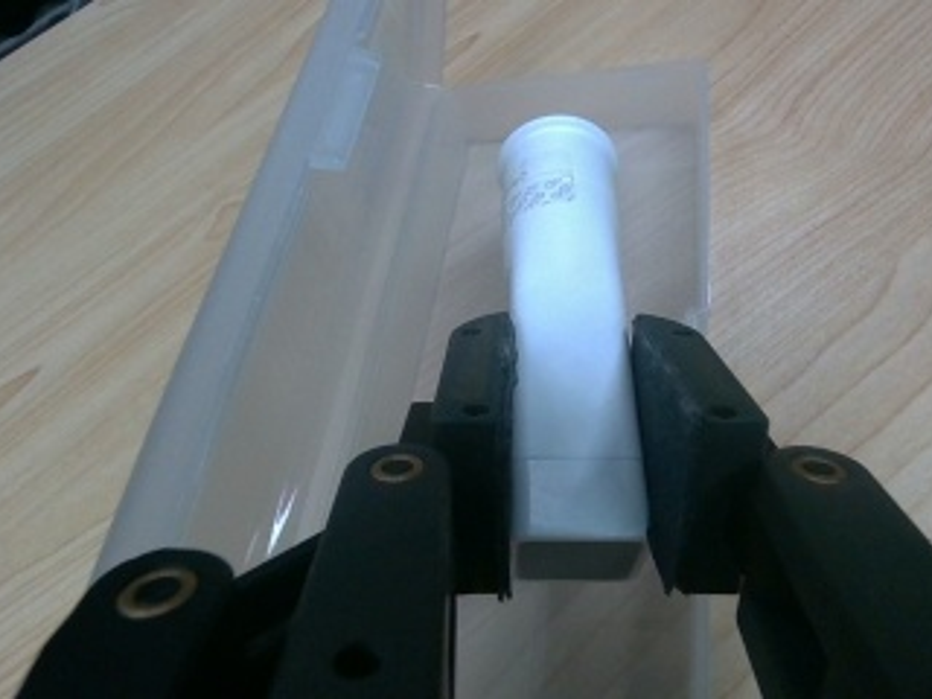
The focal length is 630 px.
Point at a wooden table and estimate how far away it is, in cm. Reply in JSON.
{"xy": [915, 219], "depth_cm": 14.5}
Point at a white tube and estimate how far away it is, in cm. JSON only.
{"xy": [566, 275], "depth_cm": 10.9}
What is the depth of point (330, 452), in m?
0.149
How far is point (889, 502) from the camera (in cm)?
6.6
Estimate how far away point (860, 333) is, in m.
0.136
